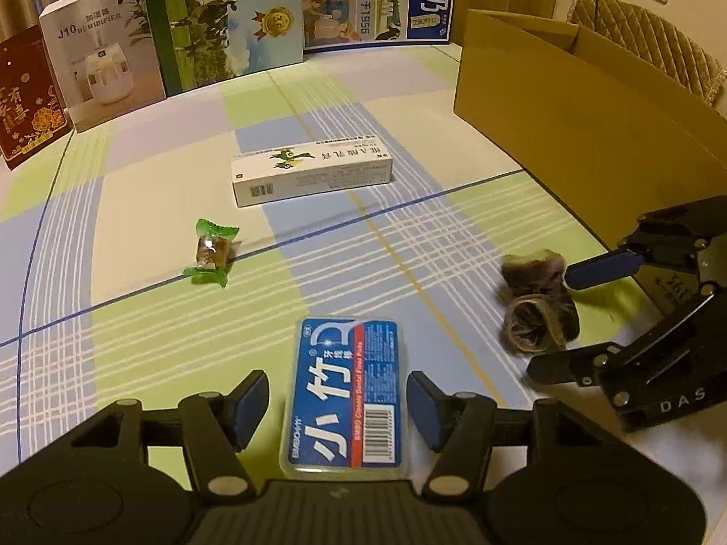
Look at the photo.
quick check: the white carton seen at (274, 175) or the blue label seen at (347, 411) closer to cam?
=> the blue label
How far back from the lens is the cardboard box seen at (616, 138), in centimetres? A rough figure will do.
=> 21cm
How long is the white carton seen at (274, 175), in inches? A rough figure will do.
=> 5in
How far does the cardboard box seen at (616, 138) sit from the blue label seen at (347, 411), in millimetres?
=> 270mm
